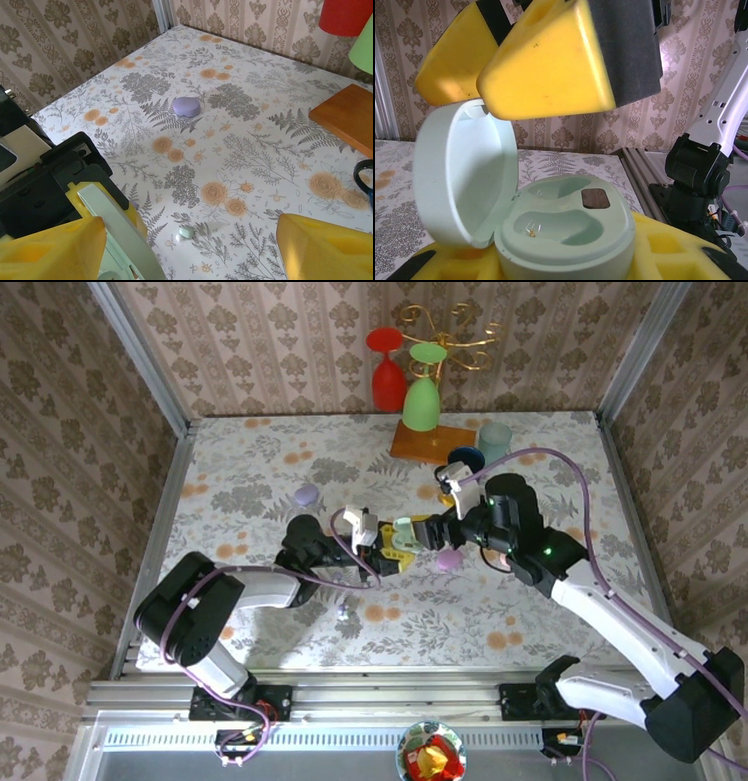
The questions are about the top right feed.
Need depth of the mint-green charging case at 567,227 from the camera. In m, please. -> 0.062 m
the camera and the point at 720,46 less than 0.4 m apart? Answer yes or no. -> no
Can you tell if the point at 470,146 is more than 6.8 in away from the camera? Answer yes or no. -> no
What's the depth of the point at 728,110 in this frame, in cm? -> 33.4 cm
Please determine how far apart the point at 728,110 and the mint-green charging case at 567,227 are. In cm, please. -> 37.2 cm
